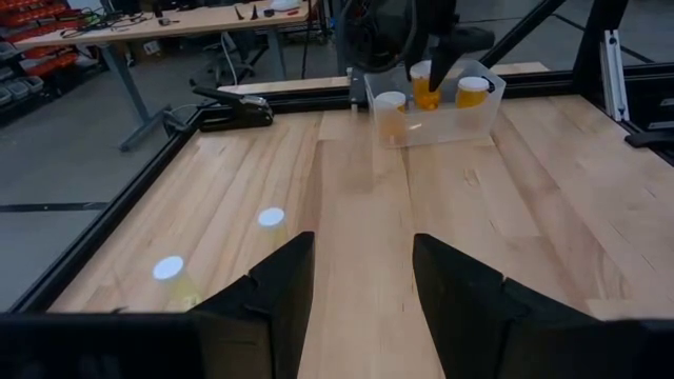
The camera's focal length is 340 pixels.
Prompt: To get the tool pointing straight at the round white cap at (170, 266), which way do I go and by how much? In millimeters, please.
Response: 159 to the left, 107 down

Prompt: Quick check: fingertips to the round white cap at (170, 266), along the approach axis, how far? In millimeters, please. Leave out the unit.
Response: 161

